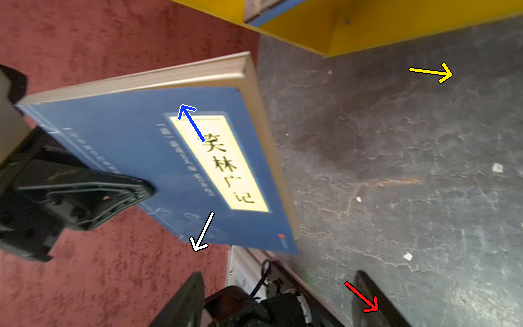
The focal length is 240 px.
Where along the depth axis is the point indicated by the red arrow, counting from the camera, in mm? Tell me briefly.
Depth: 72 mm.
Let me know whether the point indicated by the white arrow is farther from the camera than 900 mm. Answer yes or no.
no
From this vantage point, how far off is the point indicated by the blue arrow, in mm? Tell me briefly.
Close to 118 mm.
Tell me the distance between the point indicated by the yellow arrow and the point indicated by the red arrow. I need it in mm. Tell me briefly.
roughly 240 mm
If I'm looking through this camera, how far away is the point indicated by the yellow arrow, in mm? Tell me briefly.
Approximately 219 mm.
